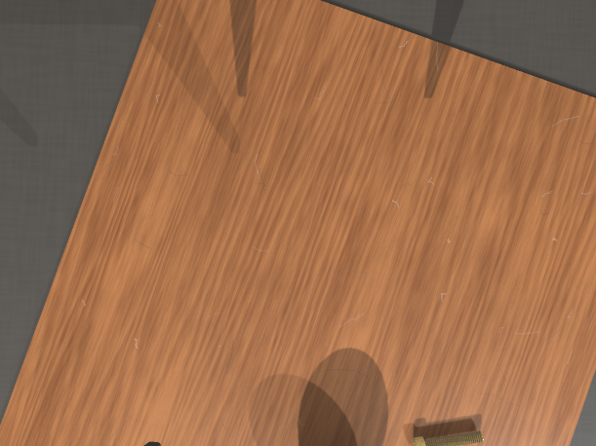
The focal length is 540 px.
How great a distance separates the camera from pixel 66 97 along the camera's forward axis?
0.812ft

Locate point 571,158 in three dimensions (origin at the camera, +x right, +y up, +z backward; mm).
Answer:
(124, 30, -244)

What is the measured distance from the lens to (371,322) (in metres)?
0.243

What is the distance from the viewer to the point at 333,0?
0.248 meters

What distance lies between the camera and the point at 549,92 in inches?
9.61

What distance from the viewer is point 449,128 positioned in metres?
0.244

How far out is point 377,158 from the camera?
0.800 feet

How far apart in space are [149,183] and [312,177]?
7.4 cm

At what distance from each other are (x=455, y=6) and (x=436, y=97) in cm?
4.4

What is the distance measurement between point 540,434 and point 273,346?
0.127 meters

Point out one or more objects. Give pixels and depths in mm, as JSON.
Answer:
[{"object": "bolt", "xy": [445, 442], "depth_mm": 236}]

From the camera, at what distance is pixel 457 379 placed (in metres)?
0.242

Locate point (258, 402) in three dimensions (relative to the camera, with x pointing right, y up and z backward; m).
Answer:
(-0.018, -0.081, -0.242)

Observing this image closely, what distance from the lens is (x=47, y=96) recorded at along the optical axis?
247 mm

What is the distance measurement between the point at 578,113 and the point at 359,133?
0.101 m
